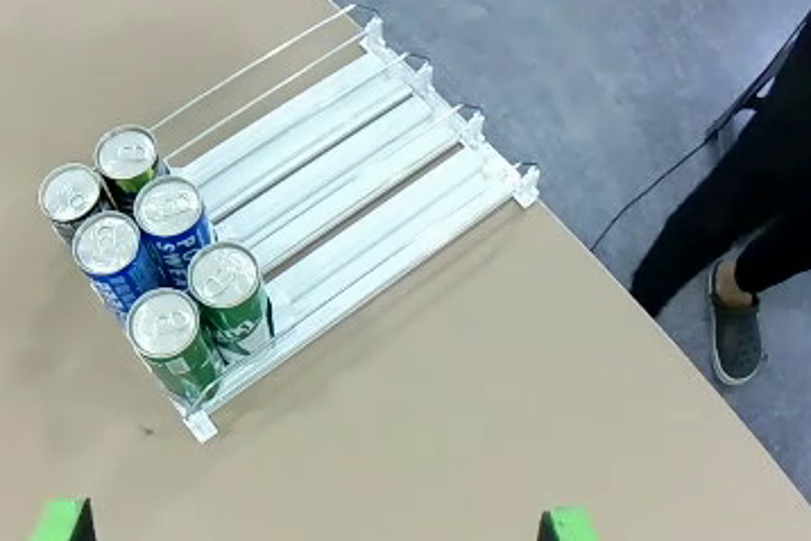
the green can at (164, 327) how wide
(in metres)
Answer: 0.044
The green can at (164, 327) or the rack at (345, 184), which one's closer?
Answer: green can
